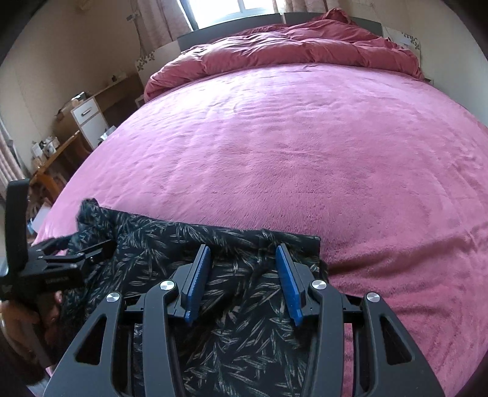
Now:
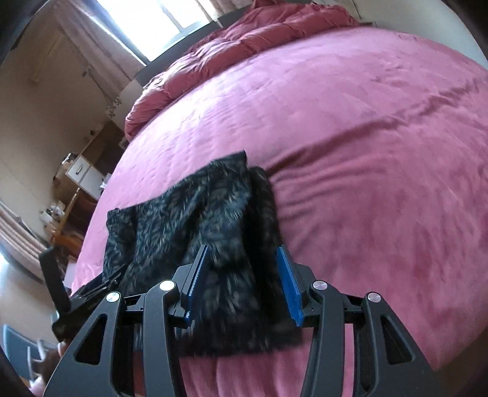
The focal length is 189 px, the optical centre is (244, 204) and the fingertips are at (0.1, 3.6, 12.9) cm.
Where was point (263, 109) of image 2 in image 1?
[329, 142]
